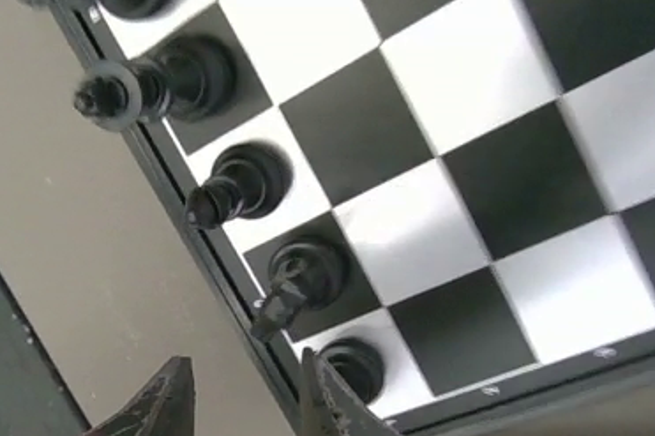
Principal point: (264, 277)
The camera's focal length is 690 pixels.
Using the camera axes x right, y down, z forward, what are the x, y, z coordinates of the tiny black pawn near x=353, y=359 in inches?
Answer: (1.1, 1.0, 8.7)
